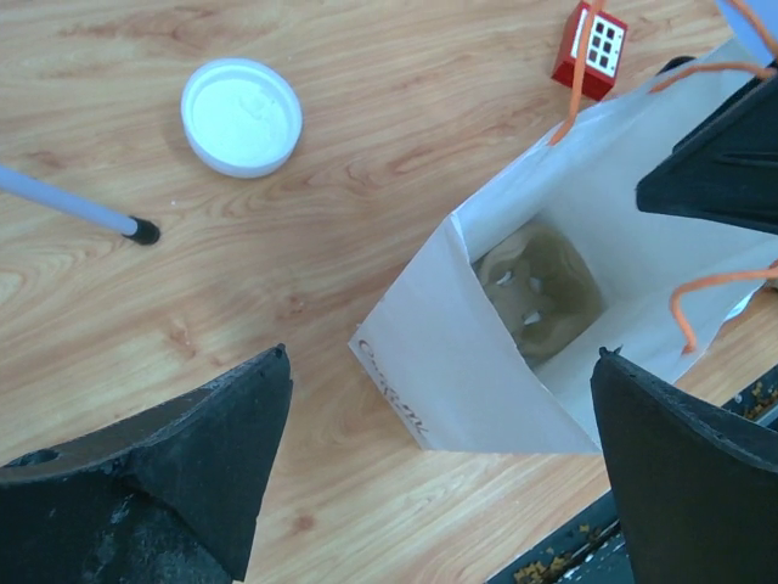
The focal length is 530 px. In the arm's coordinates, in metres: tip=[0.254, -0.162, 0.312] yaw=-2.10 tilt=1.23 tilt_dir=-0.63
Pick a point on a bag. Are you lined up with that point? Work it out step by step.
Bag: at (477, 404)
Spot straight below the gripper: (340, 431)
Gap right in the image ≈ 0.054 m
Gap up in the image ≈ 0.004 m
Image right, in the arm's axes = (cos(yaw), sin(yaw)) = (cos(-2.10), sin(-2.10)) = (-0.505, -0.863)
Image up, in the arm's axes = (-sin(yaw), cos(yaw)) = (0.863, -0.505)
Move = gap right × image right + gap up × image up = 0.054 × (-0.505, -0.863) + 0.004 × (0.863, -0.505) = (-0.024, -0.049) m
New position = tip + move = (0.254, -0.162) + (-0.024, -0.049) = (0.230, -0.211) m
Length of the move = √((-0.024)² + (-0.049)²) = 0.055 m
Lined up (within 0.02 m)? 0.055 ≥ 0.02, so no
